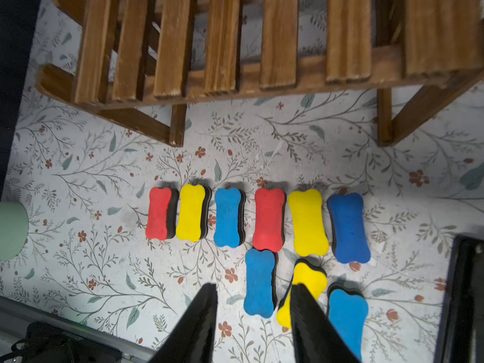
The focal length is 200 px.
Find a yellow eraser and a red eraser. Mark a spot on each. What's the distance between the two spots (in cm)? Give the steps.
Yellow eraser: pixel (305, 202), depth ~ 24.2 cm
Red eraser: pixel (269, 199), depth ~ 25.3 cm
Offset across the image ~ 4.2 cm
Depth offset = 25.3 - 24.2 = 1.1 cm
Distance = sqrt(offset across the image**2 + depth offset**2) = sqrt(4.2**2 + 1.1**2) = 4.3 cm
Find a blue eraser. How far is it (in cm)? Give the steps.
Position in the image: (350, 246)
Edges: (333, 230), (364, 227)
Apparent size = sqrt((364 - 333)**2 + (230 - 227)**2) = 31 px
Real size ~ 3.3 cm
Distance = focal length * real size / apparent size = 200 * 3.3 / 31 = 21.3 cm
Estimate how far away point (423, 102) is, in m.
0.16
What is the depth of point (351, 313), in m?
0.22
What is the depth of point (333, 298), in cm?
22.3
